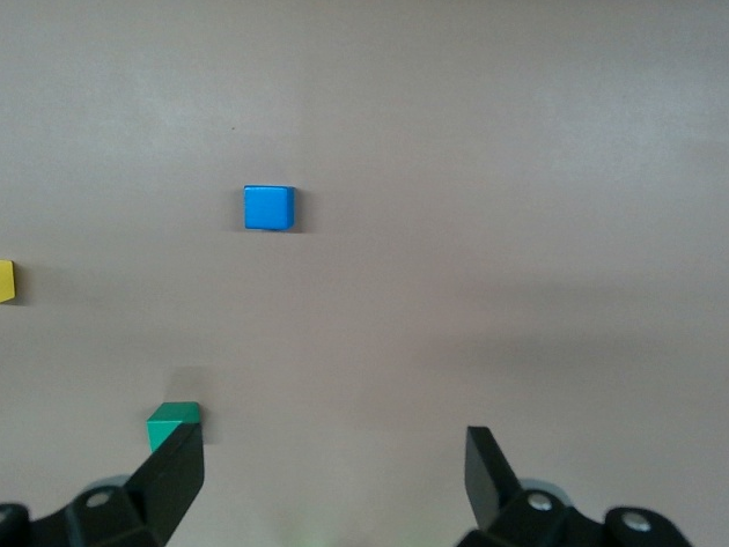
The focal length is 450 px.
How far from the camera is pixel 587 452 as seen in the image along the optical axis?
632mm

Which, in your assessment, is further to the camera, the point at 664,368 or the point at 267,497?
the point at 267,497

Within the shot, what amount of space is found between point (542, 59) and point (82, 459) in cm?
81.5

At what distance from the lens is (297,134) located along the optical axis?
54.3 cm

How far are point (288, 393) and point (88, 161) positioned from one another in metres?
0.391

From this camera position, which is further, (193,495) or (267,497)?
(267,497)

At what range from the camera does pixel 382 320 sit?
1.945ft

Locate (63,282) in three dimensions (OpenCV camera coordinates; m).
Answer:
(-0.396, 0.012, 0.586)

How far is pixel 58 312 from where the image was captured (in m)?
0.595

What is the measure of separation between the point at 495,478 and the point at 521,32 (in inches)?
21.33

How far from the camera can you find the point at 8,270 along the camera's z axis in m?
0.574

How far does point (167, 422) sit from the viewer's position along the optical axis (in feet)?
1.883

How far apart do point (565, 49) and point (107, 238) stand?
23.97 inches

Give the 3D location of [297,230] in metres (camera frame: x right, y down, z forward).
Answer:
(-0.084, -0.054, 0.569)

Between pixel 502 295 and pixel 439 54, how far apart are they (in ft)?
1.005

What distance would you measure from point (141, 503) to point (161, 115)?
20.81 inches

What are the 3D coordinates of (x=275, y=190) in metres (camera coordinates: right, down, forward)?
(-0.101, -0.095, 0.512)

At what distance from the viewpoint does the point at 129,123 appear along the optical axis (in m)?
0.542

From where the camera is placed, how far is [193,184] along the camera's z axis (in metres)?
0.557

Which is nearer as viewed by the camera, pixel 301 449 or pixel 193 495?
pixel 193 495

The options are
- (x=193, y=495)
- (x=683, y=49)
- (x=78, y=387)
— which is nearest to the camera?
(x=193, y=495)

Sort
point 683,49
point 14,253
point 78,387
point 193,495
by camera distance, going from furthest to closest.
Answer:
point 78,387, point 14,253, point 683,49, point 193,495

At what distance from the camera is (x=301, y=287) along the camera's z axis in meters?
0.584
